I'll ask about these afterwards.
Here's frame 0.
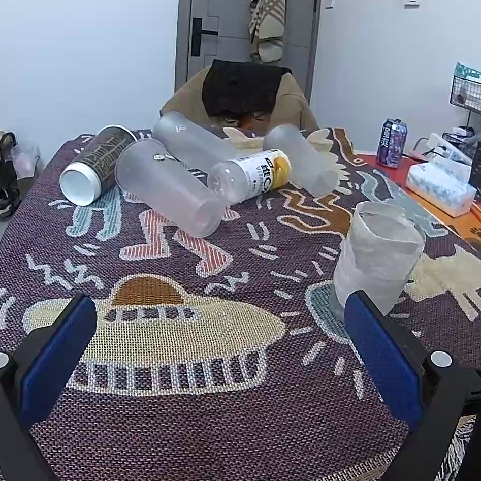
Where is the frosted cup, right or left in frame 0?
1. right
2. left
2.
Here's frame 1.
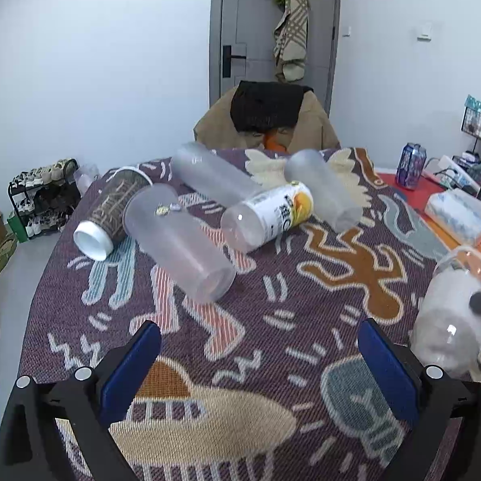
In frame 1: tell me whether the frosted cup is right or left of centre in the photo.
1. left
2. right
1.
